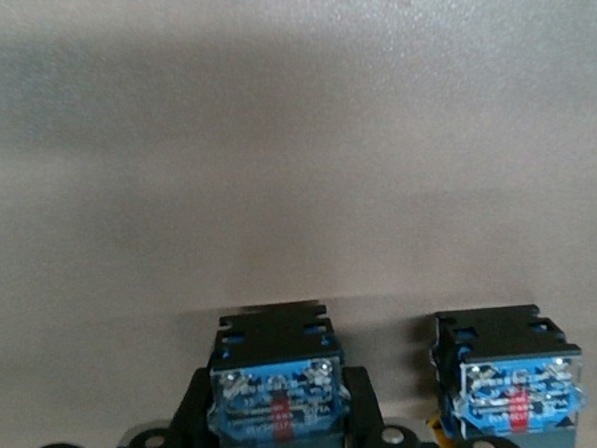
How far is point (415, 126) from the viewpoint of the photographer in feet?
0.457

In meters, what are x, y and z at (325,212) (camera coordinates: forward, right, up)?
(0.148, 0.008, 0.003)

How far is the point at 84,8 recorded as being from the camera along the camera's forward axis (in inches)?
5.08

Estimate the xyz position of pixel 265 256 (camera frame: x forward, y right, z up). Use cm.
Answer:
(15.2, -0.9, -0.9)

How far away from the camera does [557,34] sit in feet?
0.429

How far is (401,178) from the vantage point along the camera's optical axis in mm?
144

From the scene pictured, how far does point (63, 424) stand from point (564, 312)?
6.48 inches

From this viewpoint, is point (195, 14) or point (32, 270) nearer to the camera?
point (195, 14)

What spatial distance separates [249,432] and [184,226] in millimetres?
59

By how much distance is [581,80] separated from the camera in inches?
5.31

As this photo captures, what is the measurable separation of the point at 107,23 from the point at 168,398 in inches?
4.47

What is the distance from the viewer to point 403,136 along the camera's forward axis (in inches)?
5.52

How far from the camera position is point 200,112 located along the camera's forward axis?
13.8 centimetres

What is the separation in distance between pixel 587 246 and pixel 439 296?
0.153ft

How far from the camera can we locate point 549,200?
0.481ft

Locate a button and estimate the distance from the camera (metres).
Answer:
(276, 384), 0.133 metres

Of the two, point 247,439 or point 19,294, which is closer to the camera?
point 247,439
